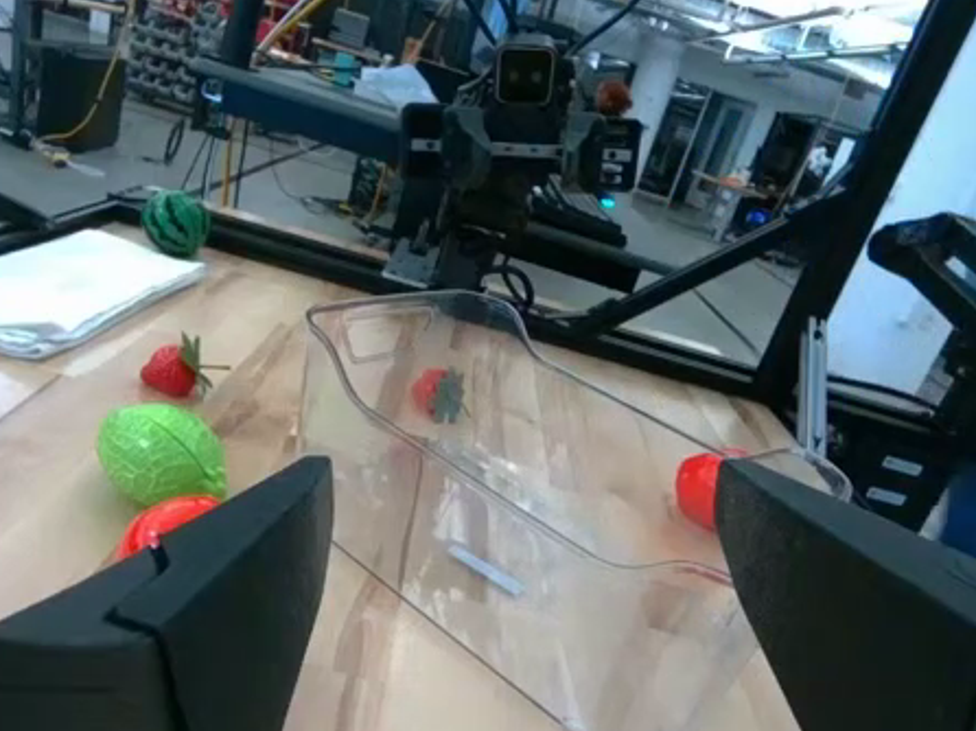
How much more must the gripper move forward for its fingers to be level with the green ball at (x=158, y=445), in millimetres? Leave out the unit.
201
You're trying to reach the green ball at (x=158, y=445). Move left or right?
left
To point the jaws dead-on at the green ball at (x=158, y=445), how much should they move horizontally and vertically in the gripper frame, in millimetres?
154 to the left; 93 down
